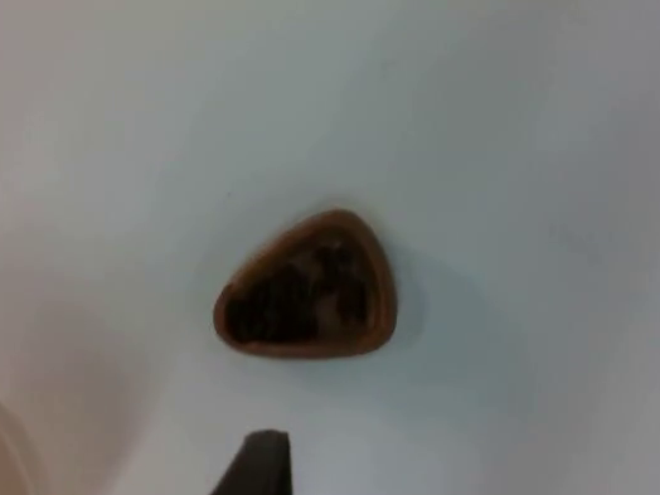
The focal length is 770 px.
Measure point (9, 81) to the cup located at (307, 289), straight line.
21.2 centimeters

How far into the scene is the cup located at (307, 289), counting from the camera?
39.1 centimeters

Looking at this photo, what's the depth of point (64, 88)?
44.0 centimeters

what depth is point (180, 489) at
39.7 centimeters

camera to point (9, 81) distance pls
44.1 centimeters

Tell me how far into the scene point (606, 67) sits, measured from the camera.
43.7 centimeters

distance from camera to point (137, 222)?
42.5 centimeters

